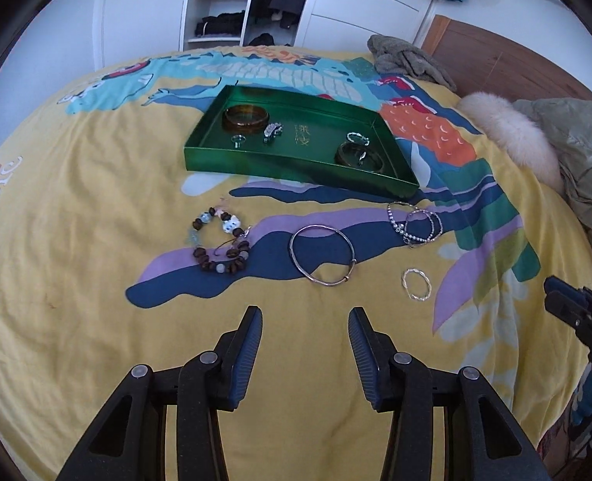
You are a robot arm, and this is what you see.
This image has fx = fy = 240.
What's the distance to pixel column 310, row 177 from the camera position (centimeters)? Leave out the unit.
27.9
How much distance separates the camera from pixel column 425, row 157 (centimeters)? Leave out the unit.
35.8
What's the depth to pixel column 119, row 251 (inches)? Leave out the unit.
7.4
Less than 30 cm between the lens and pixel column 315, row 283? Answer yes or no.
yes
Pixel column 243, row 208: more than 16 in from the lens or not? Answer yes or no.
no
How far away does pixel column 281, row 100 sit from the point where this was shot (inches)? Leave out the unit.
15.4
